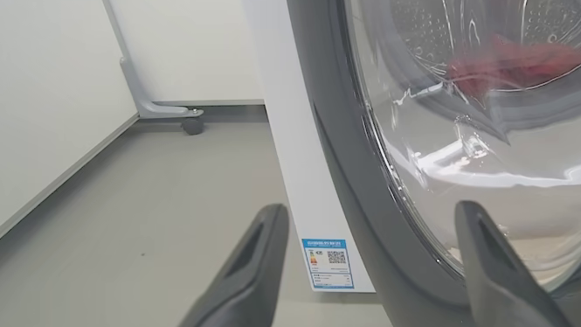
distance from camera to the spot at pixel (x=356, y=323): 60.7 cm
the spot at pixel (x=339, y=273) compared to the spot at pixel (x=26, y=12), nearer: the spot at pixel (x=339, y=273)
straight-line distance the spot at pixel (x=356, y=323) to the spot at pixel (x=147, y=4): 90.2 cm
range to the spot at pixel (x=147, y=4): 110.3 cm
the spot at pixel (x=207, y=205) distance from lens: 90.7 cm
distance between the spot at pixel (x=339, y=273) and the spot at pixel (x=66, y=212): 64.0 cm
